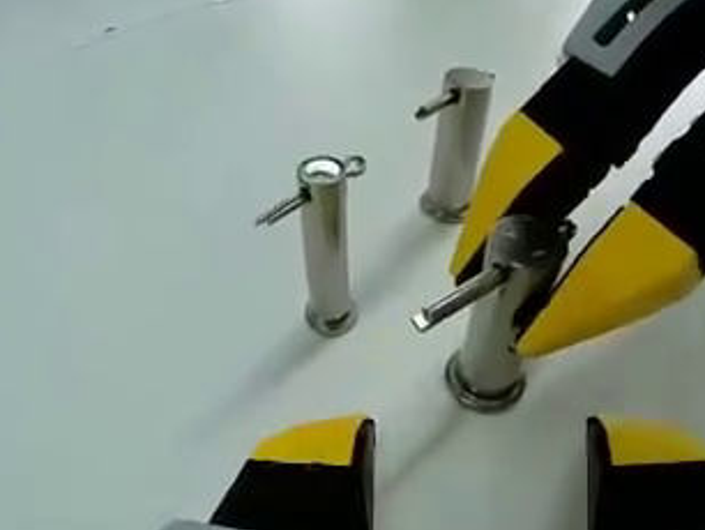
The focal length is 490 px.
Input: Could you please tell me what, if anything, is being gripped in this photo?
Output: The yellow-tipped gripper at the upper right is on a metal pin, while the jaws at the bottom edge are open and empty.
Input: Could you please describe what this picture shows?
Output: Three shiny metal pins with smaller pins through their upper ends stand on a pale surface, with yellow and black gripper fingers at the right and along the bottom edge.
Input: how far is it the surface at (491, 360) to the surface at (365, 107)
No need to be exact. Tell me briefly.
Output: Best guess: 20 cm.
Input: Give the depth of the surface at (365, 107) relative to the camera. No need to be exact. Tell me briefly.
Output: 28 cm.
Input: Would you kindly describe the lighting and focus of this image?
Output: The scene is brightly lit with soft shadows, and the image is slightly soft and low in resolution.
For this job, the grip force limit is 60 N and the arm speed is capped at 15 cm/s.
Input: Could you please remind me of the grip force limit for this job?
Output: 60 N
